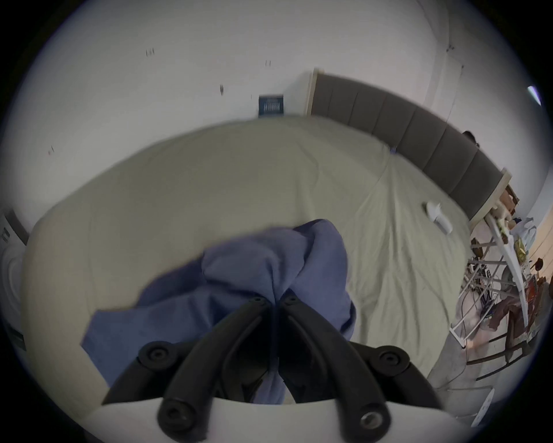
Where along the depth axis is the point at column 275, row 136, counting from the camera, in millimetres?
579 millimetres.
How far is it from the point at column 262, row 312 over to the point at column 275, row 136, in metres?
0.629 metres.
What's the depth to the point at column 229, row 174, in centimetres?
39.2 centimetres.
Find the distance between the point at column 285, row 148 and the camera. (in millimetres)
504 millimetres.
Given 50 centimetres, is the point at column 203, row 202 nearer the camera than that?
Yep.
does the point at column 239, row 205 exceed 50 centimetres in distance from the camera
Nope.
